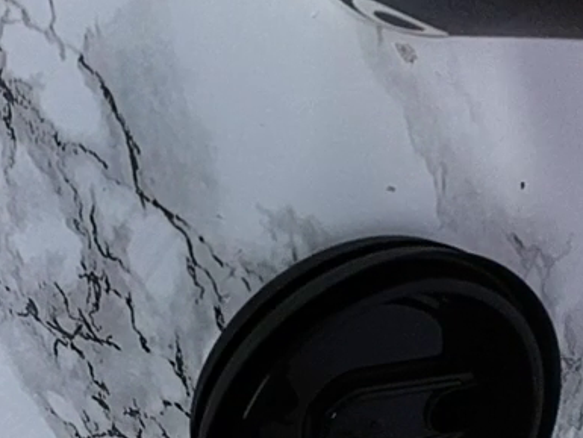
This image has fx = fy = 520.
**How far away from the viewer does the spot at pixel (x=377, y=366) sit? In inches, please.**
4.9 inches

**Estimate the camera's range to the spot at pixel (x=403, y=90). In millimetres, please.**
124 millimetres

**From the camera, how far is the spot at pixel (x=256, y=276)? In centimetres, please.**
12.7 centimetres

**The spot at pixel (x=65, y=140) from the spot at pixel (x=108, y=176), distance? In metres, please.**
0.013 metres

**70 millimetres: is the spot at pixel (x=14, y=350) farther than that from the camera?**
yes

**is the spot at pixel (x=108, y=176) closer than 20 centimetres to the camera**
yes

